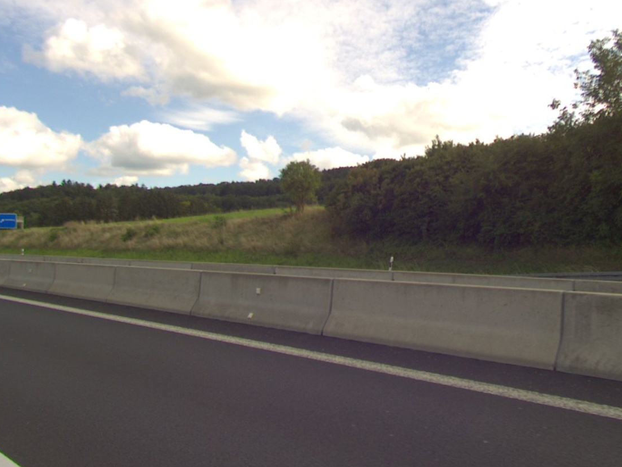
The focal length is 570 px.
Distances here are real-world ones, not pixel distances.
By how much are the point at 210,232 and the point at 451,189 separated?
80.2 ft

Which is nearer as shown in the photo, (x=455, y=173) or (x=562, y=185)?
(x=562, y=185)

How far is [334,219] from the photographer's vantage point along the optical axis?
1405 inches

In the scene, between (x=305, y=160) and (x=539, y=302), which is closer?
(x=539, y=302)

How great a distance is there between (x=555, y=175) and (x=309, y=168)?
806 inches

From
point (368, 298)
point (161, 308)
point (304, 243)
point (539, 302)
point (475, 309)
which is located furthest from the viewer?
point (304, 243)

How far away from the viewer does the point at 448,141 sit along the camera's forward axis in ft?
120

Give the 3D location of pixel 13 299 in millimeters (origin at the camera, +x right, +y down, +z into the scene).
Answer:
(-7277, 1585, 14810)

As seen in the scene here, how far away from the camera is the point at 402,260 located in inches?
1234

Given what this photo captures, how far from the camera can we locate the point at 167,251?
49.5 meters

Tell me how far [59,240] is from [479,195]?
55.4 meters

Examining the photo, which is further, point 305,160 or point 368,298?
point 305,160

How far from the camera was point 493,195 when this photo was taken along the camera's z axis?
1138 inches

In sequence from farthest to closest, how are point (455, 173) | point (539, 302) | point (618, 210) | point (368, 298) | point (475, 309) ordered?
point (455, 173), point (618, 210), point (368, 298), point (475, 309), point (539, 302)

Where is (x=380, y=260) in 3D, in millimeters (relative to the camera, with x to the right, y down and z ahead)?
(4022, 1525, 32188)

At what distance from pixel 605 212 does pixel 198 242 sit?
32717 millimetres

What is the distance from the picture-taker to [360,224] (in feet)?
113

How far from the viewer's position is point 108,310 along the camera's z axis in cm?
1205

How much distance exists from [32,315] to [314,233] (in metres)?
28.3

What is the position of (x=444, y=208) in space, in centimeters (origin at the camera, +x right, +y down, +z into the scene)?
(760, -138, 3148)

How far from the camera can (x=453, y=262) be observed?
2884 centimetres

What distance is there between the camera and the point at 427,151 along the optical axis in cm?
3771

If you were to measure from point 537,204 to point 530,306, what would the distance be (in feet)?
74.5
